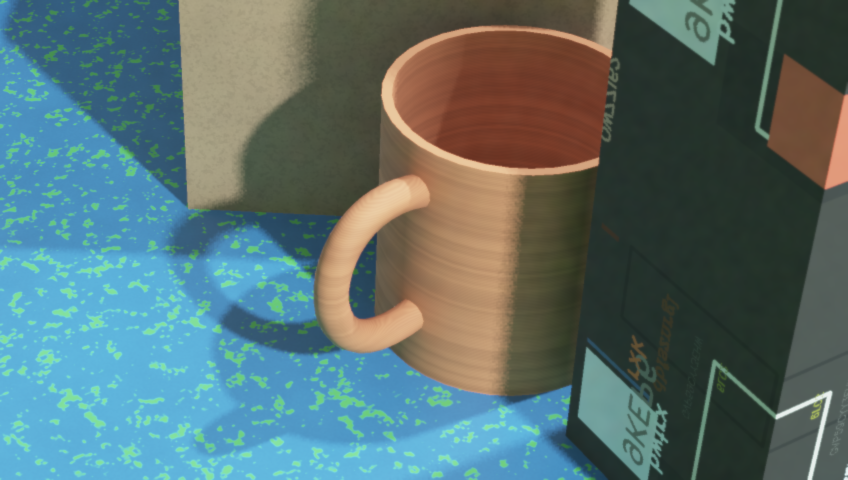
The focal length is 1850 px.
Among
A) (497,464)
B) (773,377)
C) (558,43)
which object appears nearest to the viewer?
(773,377)

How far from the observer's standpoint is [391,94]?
1.743 feet

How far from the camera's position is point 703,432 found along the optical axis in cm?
47.5

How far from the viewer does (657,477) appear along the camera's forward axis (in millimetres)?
501

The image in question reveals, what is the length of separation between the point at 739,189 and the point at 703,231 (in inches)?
0.81

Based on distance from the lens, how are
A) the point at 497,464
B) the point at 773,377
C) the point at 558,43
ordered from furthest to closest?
the point at 558,43 > the point at 497,464 > the point at 773,377

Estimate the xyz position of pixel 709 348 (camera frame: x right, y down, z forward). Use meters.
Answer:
(0.071, 0.027, 0.461)

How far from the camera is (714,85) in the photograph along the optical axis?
0.427 m

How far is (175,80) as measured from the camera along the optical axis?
2.233 ft

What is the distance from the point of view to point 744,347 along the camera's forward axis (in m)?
0.448

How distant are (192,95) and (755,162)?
227 mm

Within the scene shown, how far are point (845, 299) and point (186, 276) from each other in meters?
0.234

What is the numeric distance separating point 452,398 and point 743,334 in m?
0.126

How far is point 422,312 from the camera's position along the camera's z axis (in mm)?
544

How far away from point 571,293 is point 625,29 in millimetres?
106

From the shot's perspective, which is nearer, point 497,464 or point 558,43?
point 497,464

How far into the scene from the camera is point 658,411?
1.608 feet

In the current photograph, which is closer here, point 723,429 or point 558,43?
point 723,429

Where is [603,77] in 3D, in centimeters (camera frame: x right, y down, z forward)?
(5.4, -4.9, 55.8)

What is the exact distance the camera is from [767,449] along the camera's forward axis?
453mm

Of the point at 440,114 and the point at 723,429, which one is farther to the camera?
the point at 440,114

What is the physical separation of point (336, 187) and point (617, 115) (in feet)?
0.548

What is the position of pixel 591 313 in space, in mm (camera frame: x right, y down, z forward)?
(46, 20, 504)
